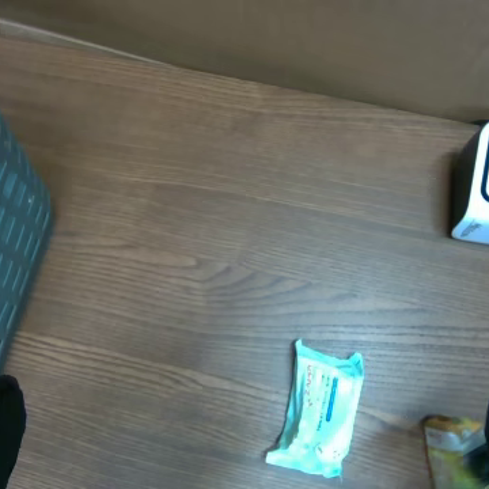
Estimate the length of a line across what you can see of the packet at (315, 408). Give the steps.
Physical size ≈ 6.5 cm
Edges: (290, 402), (353, 418)
Size in pixels = sqrt((353 - 290)^2 + (418 - 402)^2) = 65 px
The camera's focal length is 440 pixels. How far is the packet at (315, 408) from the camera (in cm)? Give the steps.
Depth = focal length * physical size / size in pixels = 440 * 6.5 / 65 = 44.0 cm
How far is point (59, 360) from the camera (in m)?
0.481
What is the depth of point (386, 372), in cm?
47.8
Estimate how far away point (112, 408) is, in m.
0.467
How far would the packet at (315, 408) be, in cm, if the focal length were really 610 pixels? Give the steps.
Depth = focal length * physical size / size in pixels = 610 * 6.5 / 65 = 61.0 cm
